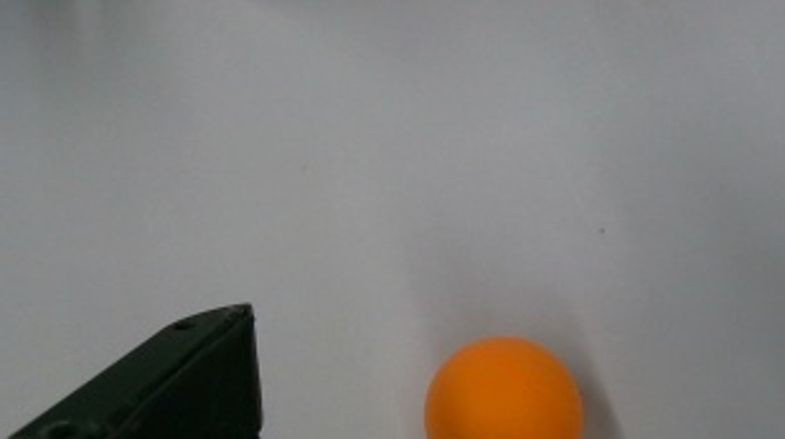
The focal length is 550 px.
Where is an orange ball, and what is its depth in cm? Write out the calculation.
Position in the image: (504, 417)
Edges: (425, 419), (583, 419)
Size in pixels = 583 - 425 = 158 px
True size ~ 3.8 cm
Distance from the camera = focal length * true size / size in pixels = 550 * 3.8 / 158 = 13.2 cm
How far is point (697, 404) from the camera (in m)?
0.153
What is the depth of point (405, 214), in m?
0.181
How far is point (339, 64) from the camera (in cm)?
20.2
